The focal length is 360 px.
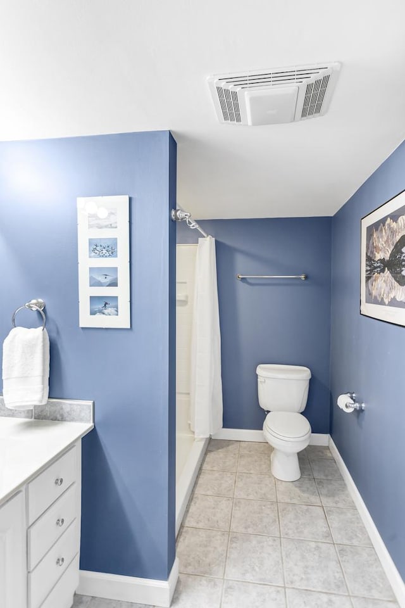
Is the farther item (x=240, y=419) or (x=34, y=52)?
(x=240, y=419)

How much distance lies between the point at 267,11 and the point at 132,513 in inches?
80.1

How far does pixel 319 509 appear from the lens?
247cm

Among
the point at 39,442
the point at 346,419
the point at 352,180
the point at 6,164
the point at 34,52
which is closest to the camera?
the point at 34,52

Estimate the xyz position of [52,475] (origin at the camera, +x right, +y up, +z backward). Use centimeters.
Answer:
(-62, -70, -147)

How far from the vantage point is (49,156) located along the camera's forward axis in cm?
179

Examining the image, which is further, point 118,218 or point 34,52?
point 118,218

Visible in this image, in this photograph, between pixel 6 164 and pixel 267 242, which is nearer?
pixel 6 164

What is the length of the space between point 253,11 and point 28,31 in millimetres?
662

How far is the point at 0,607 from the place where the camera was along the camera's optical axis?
1.19 meters

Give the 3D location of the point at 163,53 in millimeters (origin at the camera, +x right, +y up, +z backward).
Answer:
(-125, 801, -1149)

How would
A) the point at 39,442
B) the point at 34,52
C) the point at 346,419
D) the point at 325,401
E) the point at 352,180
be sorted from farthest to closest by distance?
the point at 325,401, the point at 346,419, the point at 352,180, the point at 39,442, the point at 34,52

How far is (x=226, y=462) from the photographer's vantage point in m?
3.13

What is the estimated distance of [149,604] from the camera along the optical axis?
1.72m

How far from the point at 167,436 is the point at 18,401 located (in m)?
0.72

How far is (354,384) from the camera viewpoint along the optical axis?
101 inches

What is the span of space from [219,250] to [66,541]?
259 centimetres

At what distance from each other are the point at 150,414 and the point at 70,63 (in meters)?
1.44

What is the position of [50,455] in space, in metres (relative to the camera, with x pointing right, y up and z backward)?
(-0.61, -0.61, -1.44)

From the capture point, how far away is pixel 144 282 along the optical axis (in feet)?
5.61

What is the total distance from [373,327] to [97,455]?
67.5 inches

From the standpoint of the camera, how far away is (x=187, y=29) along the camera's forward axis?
1047 mm

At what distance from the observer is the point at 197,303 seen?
10.4 ft
